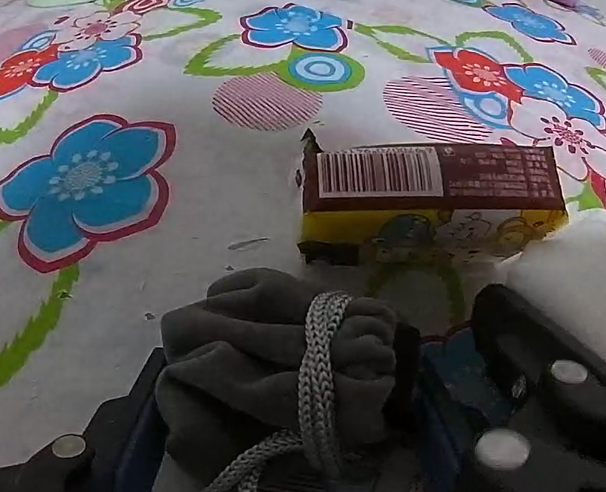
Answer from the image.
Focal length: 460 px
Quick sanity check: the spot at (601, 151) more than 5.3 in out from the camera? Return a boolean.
True
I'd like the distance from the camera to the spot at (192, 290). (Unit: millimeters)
143 mm or so.
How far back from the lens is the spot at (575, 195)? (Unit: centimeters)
Estimated at 18.4 cm.
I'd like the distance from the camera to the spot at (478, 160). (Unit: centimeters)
It's roughly 11.0 cm from the lens.
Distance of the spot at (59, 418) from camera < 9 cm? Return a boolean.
False
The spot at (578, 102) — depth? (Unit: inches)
It's 9.6 in away.
